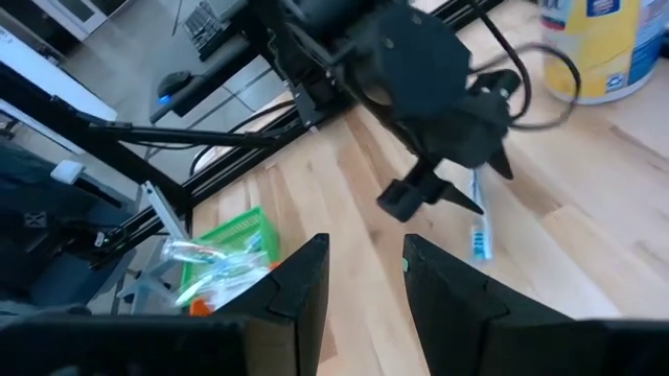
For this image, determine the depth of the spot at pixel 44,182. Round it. 149 cm
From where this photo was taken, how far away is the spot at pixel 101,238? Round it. 74 cm
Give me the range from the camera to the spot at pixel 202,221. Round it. 66 cm
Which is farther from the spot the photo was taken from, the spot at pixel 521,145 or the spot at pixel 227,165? the spot at pixel 227,165
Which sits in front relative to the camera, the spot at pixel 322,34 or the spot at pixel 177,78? the spot at pixel 322,34
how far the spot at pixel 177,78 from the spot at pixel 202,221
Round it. 50 cm
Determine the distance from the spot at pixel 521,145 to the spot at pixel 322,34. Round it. 29 cm
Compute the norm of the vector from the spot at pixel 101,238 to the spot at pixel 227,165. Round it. 33 cm
